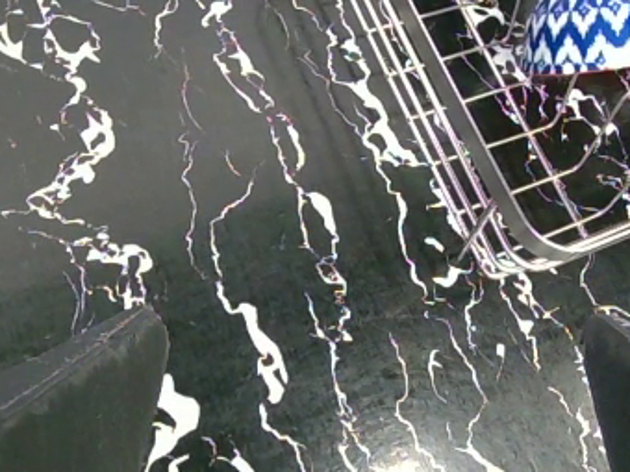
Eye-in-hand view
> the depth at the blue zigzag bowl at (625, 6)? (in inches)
13.1 inches
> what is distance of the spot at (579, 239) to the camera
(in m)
0.400 meters
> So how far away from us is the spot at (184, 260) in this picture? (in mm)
378 millimeters
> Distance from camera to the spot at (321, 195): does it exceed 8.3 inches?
Yes
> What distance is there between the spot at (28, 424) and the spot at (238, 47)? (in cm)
35.6 centimeters
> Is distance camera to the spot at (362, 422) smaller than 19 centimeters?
No
